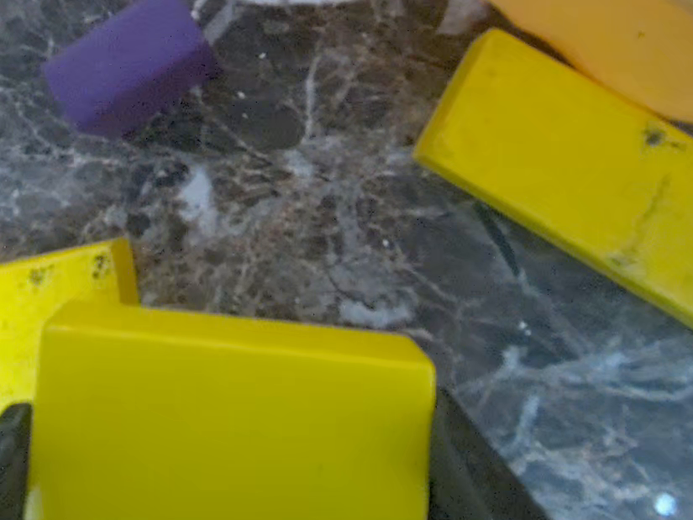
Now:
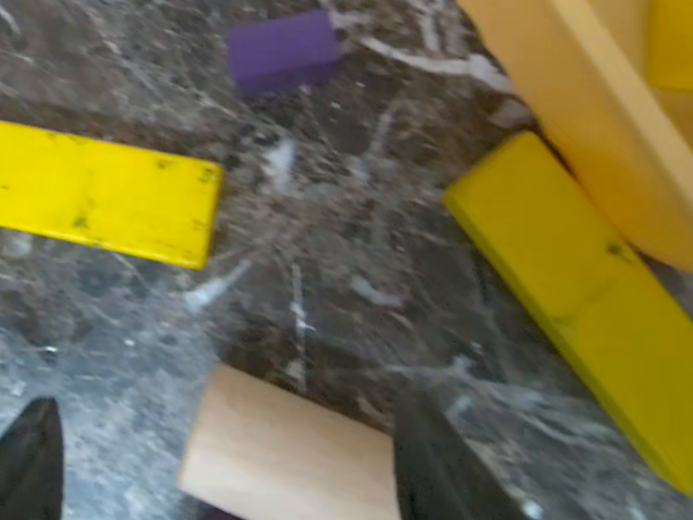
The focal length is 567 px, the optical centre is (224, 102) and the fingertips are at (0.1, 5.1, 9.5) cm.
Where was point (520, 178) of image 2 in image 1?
[503, 92]
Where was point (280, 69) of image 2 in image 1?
[139, 82]
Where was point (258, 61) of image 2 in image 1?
[104, 87]
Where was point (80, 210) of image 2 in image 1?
out of view
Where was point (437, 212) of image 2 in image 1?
[415, 177]
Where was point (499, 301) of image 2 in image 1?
[530, 256]
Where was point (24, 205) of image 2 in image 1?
out of view
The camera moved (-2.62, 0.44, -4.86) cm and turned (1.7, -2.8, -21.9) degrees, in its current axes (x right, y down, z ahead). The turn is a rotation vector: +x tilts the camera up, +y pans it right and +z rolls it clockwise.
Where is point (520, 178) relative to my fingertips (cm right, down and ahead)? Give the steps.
In image 1: (503, 92)
Lens distortion: small, but non-square pixels can throw off triangulation
Estimated depth ≈ 16.2 cm
Right of the camera ≈ 8.5 cm
Down from the camera ≈ 2.0 cm
Offset = (right, down, depth) - fingertips = (8.5, 2.0, 16.2) - (0.1, 5.1, 9.5) = (8.4, -3.1, 6.7) cm
If I closed now, would that point be between the fingertips? no
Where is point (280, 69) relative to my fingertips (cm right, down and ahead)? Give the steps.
In image 1: (139, 82)
Lens distortion: small
Corrected for the turn = (139, 82) rotated by (-1.7, 2.8, 21.9) degrees = (177, 74)
Disparity in x = 177 - 280 = -103 px
Pixels from centre = 177 - 224 = -47 px
Depth = (focal length × move right - pixels from centre × move ahead) / disparity = (567 × (-2.62) - (-47) × (-4.86)) / (-103) = (-1485.54 - 228.42) / (-103) = -1713.96 / (-103) = 16.6 cm
Right of the camera = (x - centre x) × depth / focal length = (280 - 224) × 16.6 / 567 = 1.6 cm
Down from the camera = (y - centre y) × depth / focal length = (69 - 102) × 16.6 / 567 = -1.0 cm
Offset = (right, down, depth) - fingertips = (1.6, -1.0, 16.6) - (0.1, 5.1, 9.5) = (1.5, -6.1, 7.1) cm
If I closed now, would that point be between the fingertips? no
